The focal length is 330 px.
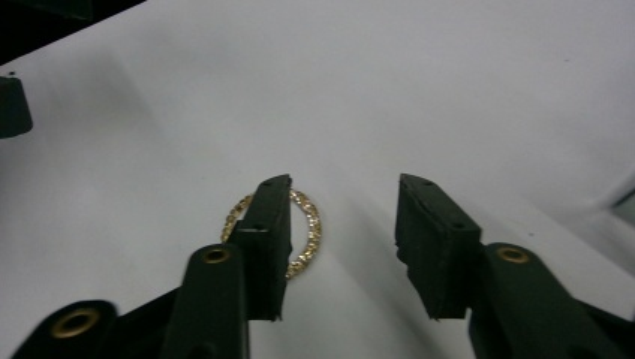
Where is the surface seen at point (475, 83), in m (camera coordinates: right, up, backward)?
(0.082, 0.050, -0.167)

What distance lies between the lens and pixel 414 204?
83mm

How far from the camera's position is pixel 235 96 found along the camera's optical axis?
188 millimetres

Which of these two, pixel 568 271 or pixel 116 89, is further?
pixel 116 89

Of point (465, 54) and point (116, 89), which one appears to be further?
point (116, 89)

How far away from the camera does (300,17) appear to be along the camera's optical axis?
223mm

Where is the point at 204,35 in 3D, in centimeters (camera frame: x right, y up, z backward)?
(-7.9, 10.2, -22.8)

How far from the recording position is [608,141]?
0.454 feet

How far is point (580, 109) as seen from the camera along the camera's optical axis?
14.9 centimetres

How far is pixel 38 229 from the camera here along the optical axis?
15.7 centimetres

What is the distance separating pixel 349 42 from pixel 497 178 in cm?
11.9

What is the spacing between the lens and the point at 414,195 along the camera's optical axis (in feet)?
0.279

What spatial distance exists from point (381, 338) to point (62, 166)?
186mm

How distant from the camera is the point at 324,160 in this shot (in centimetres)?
15.5

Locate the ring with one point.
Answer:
[313,228]

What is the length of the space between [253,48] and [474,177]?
15.5 cm

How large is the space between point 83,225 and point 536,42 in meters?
0.253

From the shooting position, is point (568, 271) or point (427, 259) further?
point (568, 271)
